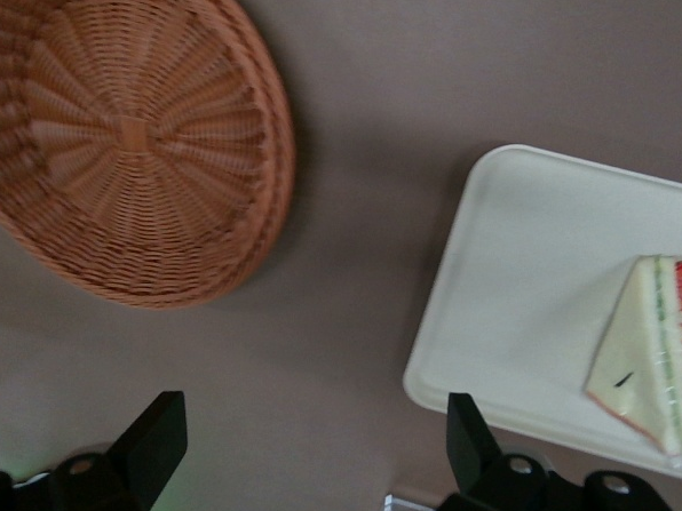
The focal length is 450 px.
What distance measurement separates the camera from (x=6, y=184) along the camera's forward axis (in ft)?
1.296

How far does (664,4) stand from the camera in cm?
28.5

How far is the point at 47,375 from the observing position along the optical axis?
54.2 centimetres

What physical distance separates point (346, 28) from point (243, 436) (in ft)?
1.452

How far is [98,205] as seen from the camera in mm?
418

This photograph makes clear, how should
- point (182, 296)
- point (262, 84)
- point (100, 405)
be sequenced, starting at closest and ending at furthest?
point (262, 84)
point (182, 296)
point (100, 405)

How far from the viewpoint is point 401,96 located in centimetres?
33.9

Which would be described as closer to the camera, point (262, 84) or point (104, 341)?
point (262, 84)

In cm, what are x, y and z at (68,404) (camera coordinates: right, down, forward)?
(-33.8, 18.4, 55.6)

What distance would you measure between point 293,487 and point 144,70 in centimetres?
47.8

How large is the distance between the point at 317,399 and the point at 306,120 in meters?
0.289

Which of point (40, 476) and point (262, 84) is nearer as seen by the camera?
point (262, 84)

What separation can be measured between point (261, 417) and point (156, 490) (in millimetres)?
394

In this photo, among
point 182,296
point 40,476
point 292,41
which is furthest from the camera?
point 40,476

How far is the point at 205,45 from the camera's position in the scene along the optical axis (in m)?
0.339

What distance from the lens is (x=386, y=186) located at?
0.370 metres

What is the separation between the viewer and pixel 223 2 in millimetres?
284

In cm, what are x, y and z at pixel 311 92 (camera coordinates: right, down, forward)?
(-2.3, -12.9, 35.0)

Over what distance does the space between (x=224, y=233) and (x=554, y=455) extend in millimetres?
397

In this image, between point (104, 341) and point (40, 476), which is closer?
point (104, 341)

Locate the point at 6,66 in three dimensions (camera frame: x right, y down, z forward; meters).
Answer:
(-0.273, -0.154, 0.370)

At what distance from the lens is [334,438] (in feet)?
1.623

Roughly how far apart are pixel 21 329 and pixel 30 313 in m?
0.030
